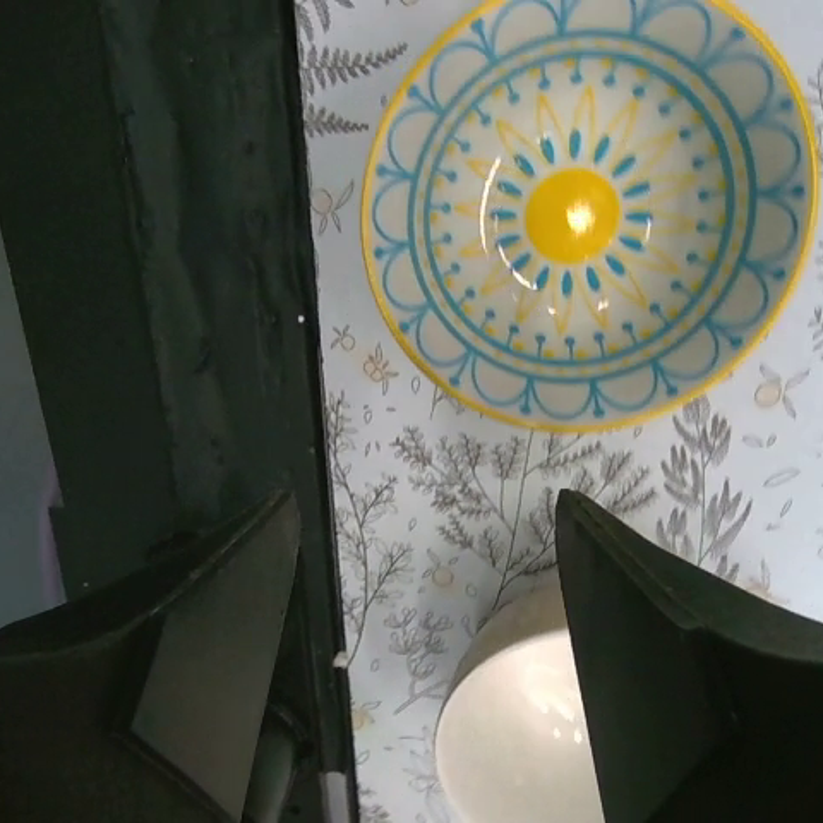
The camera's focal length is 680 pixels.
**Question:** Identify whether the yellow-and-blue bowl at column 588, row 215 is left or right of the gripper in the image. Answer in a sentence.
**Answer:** To reach the yellow-and-blue bowl at column 588, row 215, the hand has to go right.

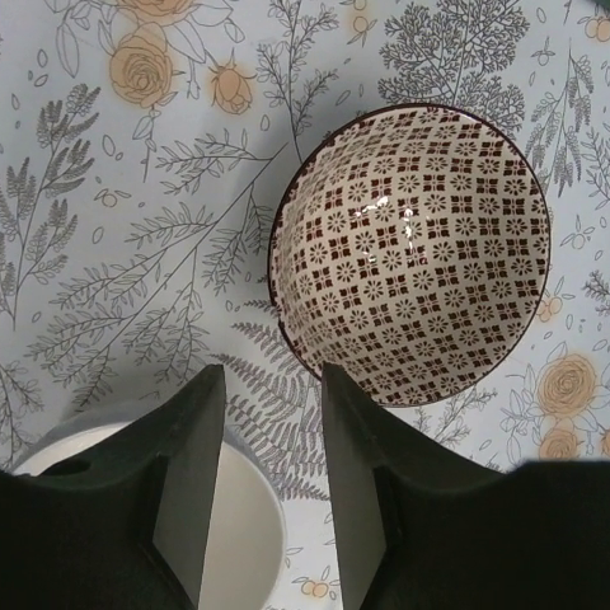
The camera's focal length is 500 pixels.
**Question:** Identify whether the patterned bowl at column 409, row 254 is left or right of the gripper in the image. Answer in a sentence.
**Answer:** To reach the patterned bowl at column 409, row 254, the hand has to go right.

